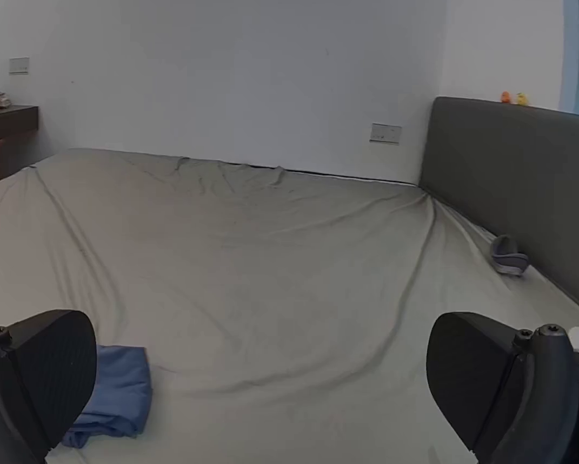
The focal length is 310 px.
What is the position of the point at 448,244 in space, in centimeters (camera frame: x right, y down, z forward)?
(53.4, 6.2, 96.5)

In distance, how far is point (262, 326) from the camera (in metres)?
0.567

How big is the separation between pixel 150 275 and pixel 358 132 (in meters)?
1.260

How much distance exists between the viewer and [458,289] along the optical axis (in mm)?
729

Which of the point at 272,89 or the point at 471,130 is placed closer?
the point at 471,130

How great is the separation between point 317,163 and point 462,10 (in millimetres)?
1133

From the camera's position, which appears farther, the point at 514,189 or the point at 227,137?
the point at 227,137

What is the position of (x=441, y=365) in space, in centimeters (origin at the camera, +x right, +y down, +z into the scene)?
(4.8, 4.4, 8.7)

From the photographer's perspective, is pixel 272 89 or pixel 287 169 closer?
pixel 272 89

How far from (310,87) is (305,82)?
0.114 ft

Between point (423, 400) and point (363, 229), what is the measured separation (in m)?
0.649

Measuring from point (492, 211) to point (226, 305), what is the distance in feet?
3.356

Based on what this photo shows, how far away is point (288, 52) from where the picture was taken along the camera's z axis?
1.309m

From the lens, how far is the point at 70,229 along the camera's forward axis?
0.711 m

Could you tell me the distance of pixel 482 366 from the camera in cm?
6.8

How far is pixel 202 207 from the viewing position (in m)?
1.000

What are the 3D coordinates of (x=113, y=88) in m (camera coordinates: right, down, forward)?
(-0.920, -0.712, 1.297)

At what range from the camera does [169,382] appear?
1.359 ft

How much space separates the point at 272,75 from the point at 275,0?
386mm

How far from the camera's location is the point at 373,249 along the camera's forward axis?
0.892 meters

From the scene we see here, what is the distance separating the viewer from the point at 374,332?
1.910ft
